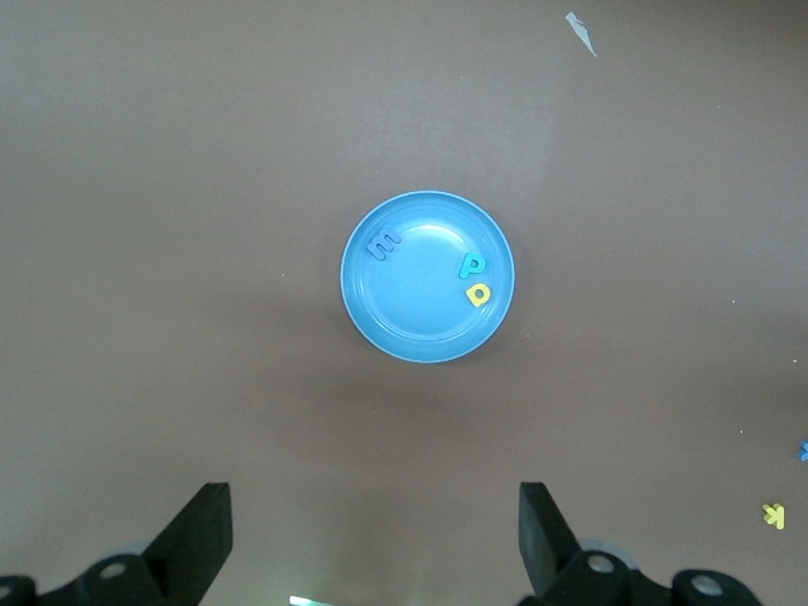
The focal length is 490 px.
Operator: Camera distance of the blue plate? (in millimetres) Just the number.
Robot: 576
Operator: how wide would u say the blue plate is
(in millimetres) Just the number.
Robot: 197
